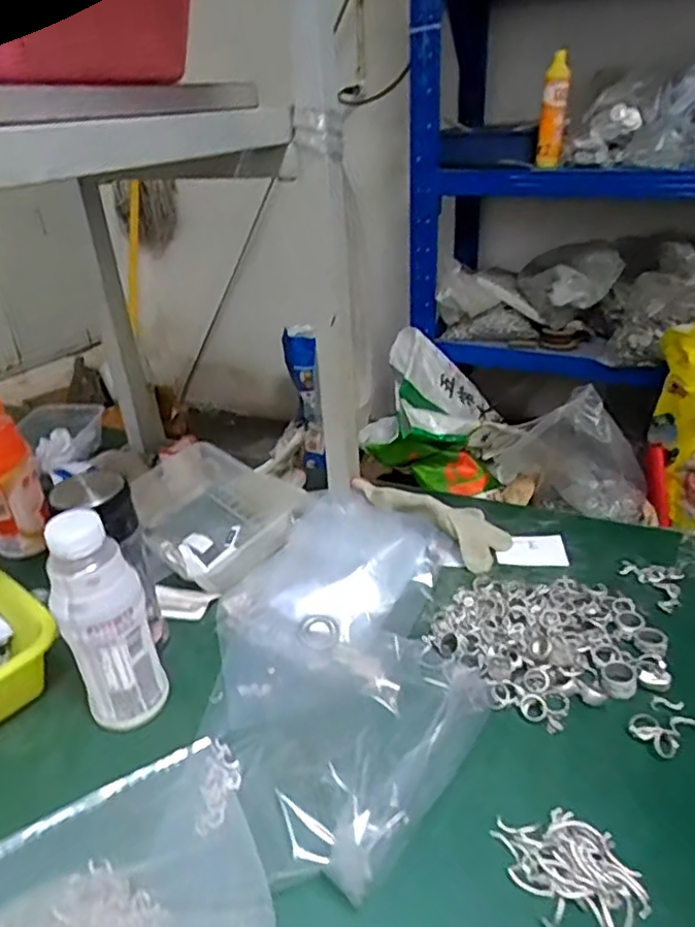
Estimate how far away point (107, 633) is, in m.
0.491
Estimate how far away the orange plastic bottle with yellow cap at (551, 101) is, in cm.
168.1
